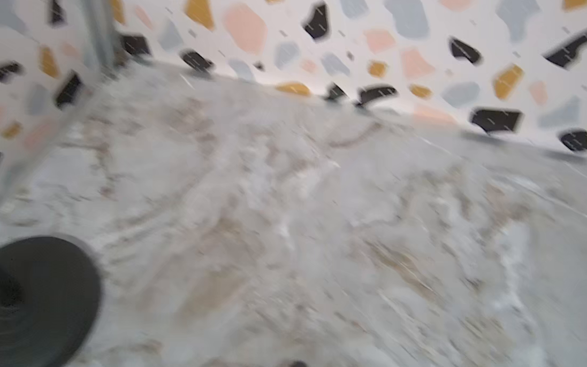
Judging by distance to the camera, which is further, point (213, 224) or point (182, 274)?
point (213, 224)

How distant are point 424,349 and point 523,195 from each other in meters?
0.220

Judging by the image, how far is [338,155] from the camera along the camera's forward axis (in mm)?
419

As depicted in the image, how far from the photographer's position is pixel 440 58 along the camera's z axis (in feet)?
1.474

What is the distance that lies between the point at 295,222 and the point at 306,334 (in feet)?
0.324

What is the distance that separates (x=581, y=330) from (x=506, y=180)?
0.508 feet

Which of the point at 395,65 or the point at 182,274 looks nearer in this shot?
the point at 182,274

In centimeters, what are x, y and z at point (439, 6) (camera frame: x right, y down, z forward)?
(15.2, -17.8, 41.0)

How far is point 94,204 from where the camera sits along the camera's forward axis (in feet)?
1.071

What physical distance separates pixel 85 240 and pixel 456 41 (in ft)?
1.432

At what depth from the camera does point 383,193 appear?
394 millimetres

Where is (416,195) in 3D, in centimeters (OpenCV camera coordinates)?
(12.5, 1.2, 40.0)

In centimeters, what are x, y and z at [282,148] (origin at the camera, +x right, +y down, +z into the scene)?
(-1.5, -3.6, 41.2)

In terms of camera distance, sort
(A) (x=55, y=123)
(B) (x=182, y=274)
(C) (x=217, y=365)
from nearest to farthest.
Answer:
(C) (x=217, y=365) → (B) (x=182, y=274) → (A) (x=55, y=123)

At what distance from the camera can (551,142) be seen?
1.638ft

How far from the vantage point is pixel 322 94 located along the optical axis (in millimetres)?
507

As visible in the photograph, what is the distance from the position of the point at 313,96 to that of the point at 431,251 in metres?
0.245

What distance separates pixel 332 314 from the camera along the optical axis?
0.302 m

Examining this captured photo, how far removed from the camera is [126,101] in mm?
421

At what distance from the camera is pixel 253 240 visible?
1.090 feet

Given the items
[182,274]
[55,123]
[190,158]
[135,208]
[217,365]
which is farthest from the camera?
[55,123]

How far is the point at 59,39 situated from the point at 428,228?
47.6cm

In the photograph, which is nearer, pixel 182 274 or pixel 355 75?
pixel 182 274
